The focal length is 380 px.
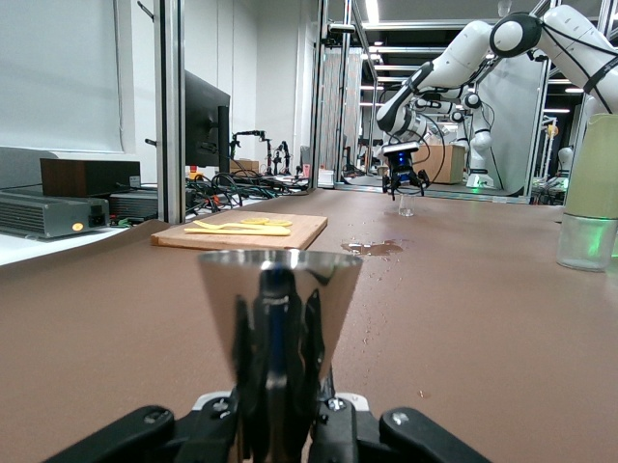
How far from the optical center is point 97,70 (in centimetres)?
270.8

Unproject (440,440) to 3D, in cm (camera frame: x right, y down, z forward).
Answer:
(3.4, 5.5, 9.9)

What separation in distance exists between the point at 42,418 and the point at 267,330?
19.2 centimetres

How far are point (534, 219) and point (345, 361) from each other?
112.6 cm

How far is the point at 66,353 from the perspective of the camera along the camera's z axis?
0.27 metres

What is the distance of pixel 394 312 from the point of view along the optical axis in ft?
1.24

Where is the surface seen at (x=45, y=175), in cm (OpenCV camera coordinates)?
(-49.5, -11.3, 68.9)

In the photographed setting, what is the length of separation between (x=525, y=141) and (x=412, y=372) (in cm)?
252.8

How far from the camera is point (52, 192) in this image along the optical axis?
0.69 metres

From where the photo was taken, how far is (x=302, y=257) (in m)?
0.11

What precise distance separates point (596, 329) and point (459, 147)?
3.00 m

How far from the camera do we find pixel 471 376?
0.877 feet

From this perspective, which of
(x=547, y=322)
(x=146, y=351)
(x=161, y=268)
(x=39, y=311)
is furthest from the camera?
(x=161, y=268)

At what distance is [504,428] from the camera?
0.21 metres

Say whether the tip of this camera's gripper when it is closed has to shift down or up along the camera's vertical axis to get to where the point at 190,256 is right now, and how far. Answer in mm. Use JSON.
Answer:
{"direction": "up", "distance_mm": 33}

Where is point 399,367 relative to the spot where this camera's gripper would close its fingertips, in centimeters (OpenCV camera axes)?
(7.4, 3.5, 11.0)

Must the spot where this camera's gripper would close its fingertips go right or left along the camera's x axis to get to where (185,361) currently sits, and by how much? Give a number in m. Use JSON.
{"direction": "left", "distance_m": 0.081}

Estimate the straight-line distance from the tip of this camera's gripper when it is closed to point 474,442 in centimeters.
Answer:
11.8

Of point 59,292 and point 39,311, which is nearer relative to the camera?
point 39,311

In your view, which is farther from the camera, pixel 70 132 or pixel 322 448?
pixel 70 132

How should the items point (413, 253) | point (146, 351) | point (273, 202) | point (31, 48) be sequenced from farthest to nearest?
point (31, 48) > point (273, 202) > point (413, 253) > point (146, 351)

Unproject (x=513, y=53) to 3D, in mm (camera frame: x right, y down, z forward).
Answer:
(531, -482, 980)

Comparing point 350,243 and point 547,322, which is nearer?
point 547,322

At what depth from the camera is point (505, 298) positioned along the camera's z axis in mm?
434

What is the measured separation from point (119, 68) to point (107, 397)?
10.945 feet

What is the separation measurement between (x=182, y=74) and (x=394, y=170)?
654 millimetres

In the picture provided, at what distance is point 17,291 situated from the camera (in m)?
0.38
